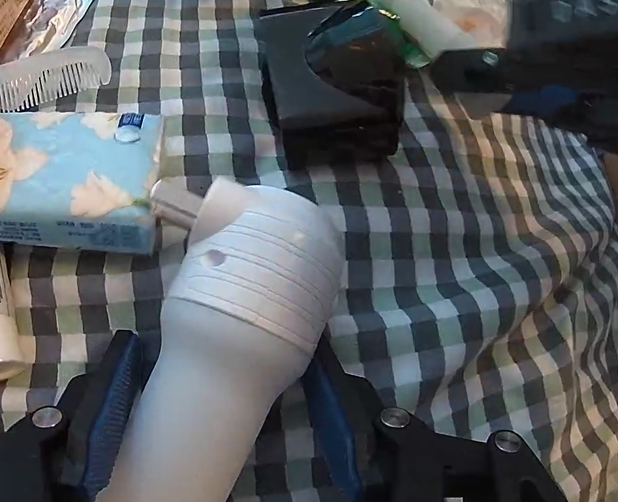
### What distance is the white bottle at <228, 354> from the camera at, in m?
Roughly 0.088 m.

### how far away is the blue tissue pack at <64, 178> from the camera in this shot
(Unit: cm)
Roughly 10.4 cm.

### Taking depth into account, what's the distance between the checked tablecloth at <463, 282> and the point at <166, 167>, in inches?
Roughly 4.9 in.

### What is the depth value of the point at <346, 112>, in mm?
Roughly 138 mm.

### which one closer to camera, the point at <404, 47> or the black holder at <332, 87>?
The black holder at <332, 87>.

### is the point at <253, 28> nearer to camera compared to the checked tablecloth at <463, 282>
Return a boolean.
False

